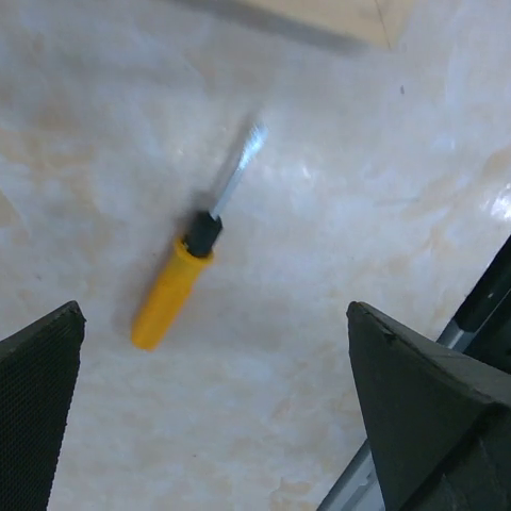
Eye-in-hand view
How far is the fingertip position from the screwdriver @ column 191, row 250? Something like 0.061 meters.
